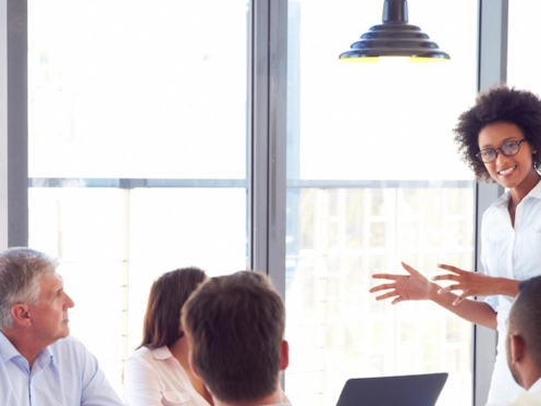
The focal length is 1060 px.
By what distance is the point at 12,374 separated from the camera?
8.74 feet

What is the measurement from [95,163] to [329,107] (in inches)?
40.9

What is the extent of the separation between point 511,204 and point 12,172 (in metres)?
1.65

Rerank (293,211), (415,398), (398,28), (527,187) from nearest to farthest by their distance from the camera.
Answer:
1. (415,398)
2. (398,28)
3. (527,187)
4. (293,211)

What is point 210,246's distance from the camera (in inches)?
159

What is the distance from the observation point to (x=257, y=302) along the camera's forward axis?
1.62 metres

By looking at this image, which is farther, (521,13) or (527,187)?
(521,13)

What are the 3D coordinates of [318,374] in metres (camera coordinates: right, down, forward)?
(0.19, 0.71, 4.38)

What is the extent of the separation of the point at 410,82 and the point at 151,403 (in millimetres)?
2184

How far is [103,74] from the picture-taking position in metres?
3.76

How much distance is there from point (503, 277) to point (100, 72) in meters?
1.55

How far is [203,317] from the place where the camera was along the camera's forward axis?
1.62m

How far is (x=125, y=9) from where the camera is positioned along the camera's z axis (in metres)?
3.80

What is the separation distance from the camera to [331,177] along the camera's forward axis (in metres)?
4.30

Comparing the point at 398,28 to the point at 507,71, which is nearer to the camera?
the point at 398,28

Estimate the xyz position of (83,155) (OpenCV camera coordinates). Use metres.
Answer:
(-0.66, -0.17, 3.71)

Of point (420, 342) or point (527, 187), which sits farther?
point (420, 342)

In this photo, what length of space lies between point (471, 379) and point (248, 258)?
130cm

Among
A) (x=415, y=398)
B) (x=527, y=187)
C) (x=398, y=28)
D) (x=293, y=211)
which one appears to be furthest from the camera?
(x=293, y=211)

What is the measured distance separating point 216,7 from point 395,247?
4.22 ft

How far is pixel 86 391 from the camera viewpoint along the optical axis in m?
2.80

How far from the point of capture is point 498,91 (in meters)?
3.69

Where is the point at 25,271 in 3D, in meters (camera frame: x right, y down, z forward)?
(-0.63, 0.18, 2.69)
